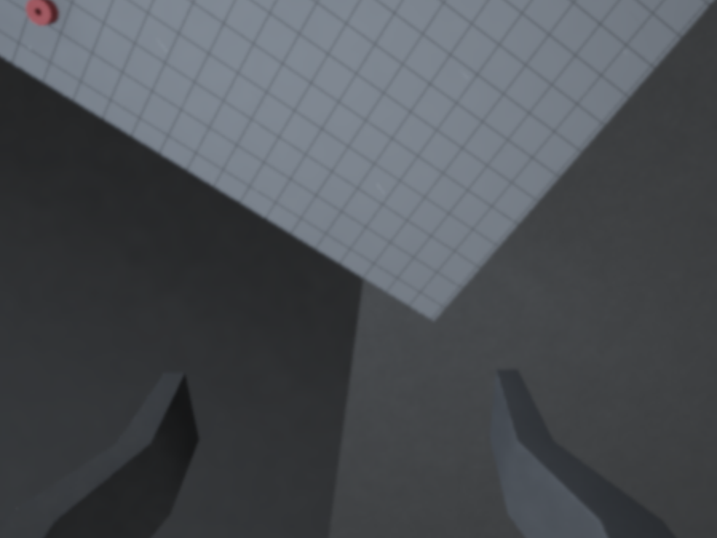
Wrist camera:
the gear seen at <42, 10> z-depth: 50 centimeters
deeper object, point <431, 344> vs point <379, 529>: point <379, 529>
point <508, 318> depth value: 164 centimeters
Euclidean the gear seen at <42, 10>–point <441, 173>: 37 centimeters
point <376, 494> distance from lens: 200 centimeters
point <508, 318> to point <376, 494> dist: 81 centimeters
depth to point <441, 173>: 56 centimeters
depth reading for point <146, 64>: 53 centimeters
